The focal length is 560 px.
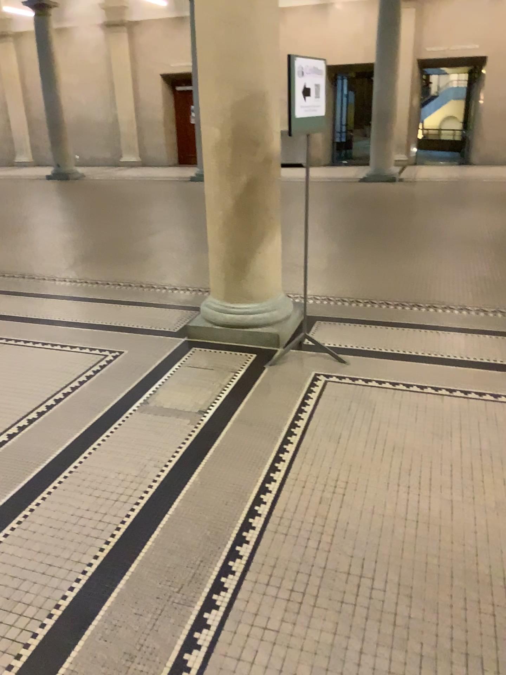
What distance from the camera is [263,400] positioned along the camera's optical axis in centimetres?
321

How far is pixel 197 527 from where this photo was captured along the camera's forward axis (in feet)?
7.38

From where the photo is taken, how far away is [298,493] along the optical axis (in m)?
2.44

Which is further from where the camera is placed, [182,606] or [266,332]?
[266,332]

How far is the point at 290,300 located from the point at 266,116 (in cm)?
155

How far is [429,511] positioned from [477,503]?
8.4 inches

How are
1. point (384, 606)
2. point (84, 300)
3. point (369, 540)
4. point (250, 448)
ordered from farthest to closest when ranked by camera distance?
point (84, 300), point (250, 448), point (369, 540), point (384, 606)

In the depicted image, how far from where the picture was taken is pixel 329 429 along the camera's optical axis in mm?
2904

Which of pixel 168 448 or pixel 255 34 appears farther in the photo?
pixel 255 34

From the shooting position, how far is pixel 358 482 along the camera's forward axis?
97.9 inches

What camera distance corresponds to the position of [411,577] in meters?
1.98

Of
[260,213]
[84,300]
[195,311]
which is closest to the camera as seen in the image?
[260,213]

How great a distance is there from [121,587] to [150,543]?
23cm

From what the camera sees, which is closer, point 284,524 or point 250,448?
point 284,524

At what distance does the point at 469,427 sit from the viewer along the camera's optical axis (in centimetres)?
287

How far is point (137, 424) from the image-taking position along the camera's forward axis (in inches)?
119

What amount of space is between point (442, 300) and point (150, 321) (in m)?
2.37

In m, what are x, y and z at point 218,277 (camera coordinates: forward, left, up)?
(3.99, 0.24, 0.38)

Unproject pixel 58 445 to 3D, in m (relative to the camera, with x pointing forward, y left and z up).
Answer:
(2.83, 0.98, -0.58)

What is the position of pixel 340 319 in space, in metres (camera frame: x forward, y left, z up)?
(4.36, -0.69, 0.09)

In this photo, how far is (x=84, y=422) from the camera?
3.05m

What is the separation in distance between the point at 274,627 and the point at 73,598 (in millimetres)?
692

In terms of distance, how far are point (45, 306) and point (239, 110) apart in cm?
244
